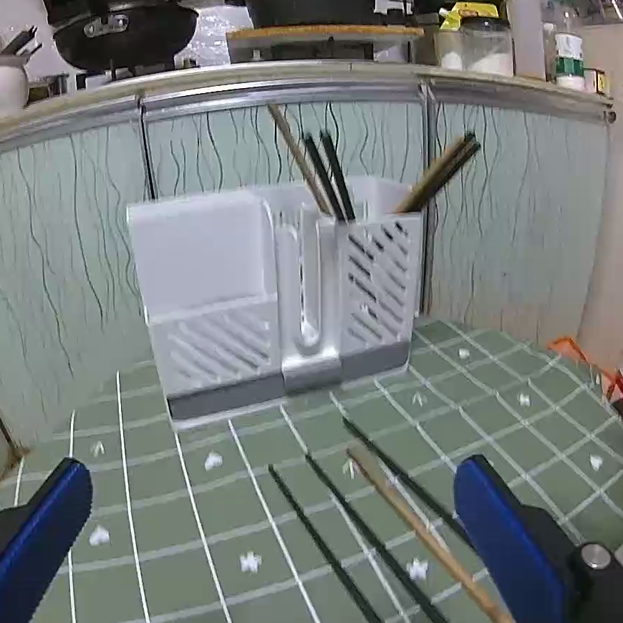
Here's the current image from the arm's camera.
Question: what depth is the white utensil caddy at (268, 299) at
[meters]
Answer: 0.344 m.

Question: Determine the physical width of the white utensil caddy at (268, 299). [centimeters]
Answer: 24.3 cm.

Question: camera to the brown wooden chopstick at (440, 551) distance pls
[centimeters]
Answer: 24.9 cm.

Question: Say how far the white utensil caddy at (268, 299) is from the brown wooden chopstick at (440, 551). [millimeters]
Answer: 225 mm.

